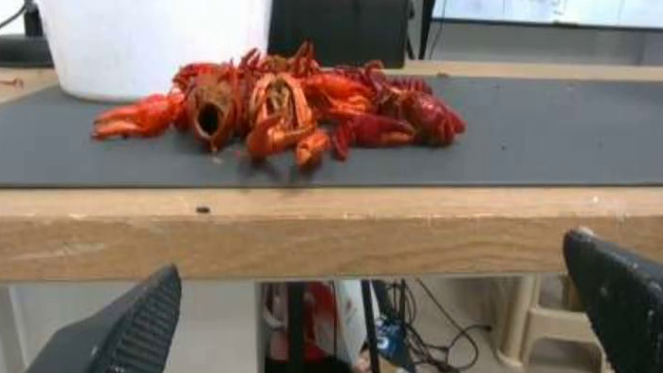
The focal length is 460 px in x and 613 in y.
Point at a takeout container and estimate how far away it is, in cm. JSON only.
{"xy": [130, 11], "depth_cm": 34.6}
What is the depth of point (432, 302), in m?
1.79
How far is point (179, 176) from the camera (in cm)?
22.9
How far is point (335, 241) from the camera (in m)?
0.20
